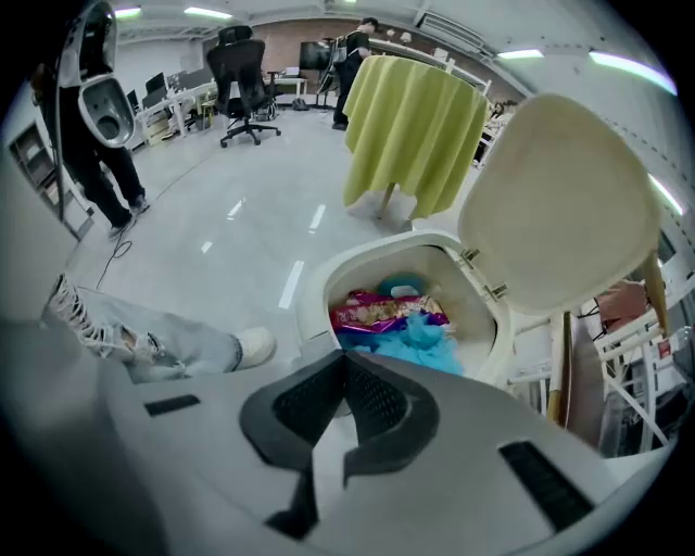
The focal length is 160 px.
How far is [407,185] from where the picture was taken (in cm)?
62.5

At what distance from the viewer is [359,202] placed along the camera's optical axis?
944 mm

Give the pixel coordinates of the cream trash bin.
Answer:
[316, 288]

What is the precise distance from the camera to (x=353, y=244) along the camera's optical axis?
2.477ft

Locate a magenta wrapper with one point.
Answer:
[380, 308]

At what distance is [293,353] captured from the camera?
48.1 centimetres

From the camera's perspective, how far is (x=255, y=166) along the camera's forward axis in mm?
1051

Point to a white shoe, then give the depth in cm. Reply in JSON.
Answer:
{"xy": [255, 349], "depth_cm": 40.0}

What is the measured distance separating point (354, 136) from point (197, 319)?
0.998 m

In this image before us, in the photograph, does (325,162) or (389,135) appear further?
(325,162)

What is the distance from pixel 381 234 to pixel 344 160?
93.0cm

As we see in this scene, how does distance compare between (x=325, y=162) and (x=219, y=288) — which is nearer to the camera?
(x=219, y=288)

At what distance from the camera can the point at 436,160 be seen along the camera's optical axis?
1.801 ft

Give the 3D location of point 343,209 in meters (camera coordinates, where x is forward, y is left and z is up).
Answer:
(0.886, 0.012, 0.350)

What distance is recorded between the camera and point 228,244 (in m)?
0.651

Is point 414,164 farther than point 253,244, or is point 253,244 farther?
point 253,244

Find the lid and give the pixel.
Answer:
[559,206]

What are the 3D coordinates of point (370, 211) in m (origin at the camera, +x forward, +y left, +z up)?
(0.912, -0.145, 0.349)

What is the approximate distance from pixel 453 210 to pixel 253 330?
4.872 feet

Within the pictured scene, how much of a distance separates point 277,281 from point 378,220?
611mm

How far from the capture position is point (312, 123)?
6.676 feet
